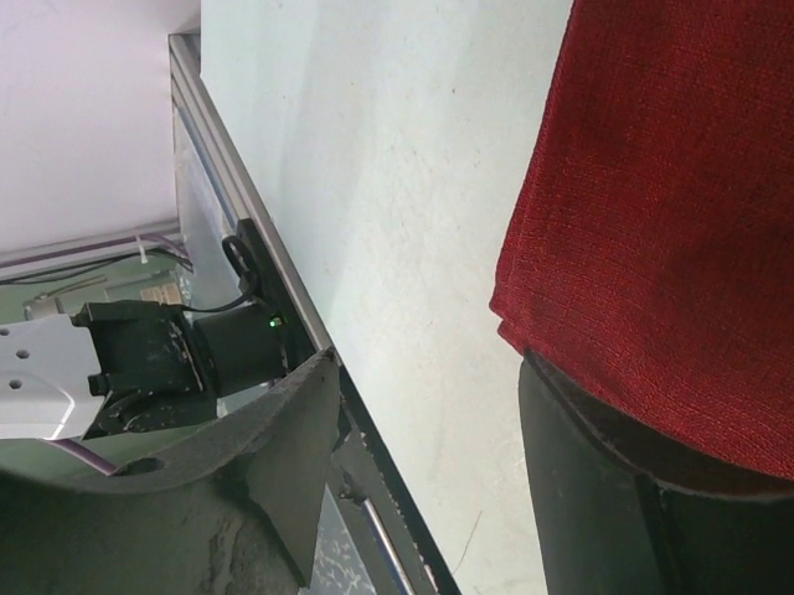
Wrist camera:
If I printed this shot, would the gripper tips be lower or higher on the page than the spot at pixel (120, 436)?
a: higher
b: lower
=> a
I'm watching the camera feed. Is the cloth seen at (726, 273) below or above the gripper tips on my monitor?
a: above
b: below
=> a
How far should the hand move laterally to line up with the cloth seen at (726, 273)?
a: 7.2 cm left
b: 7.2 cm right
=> b
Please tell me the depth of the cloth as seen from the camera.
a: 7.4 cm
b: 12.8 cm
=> b
